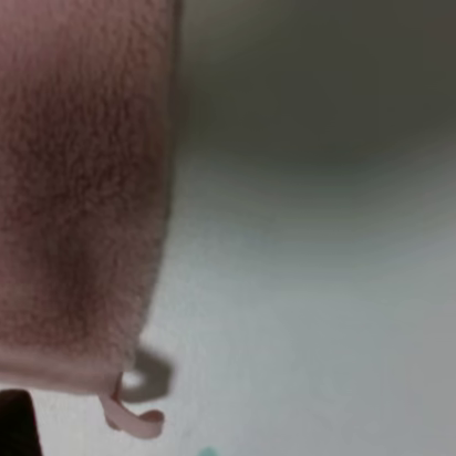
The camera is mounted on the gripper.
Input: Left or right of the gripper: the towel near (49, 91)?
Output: left
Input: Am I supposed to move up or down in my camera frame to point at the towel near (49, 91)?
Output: up
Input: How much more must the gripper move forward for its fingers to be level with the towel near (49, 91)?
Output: 50 mm
